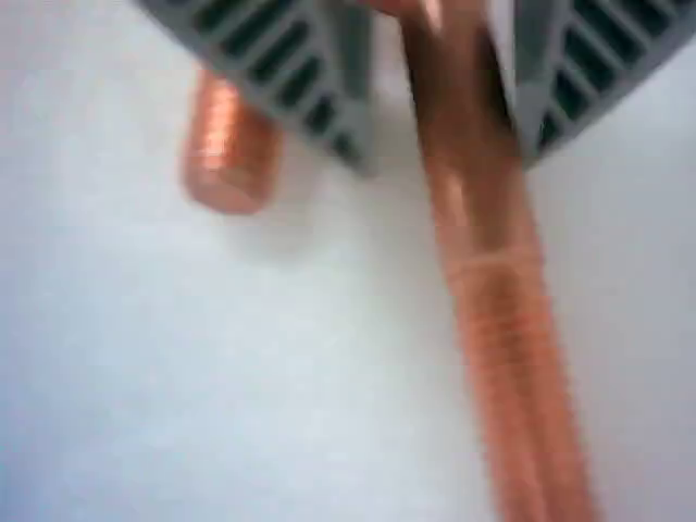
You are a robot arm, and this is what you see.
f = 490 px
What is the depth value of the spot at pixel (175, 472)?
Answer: 148 mm
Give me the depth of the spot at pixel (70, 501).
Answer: 155 mm
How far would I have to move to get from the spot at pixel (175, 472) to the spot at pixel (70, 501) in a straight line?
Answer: 39 mm
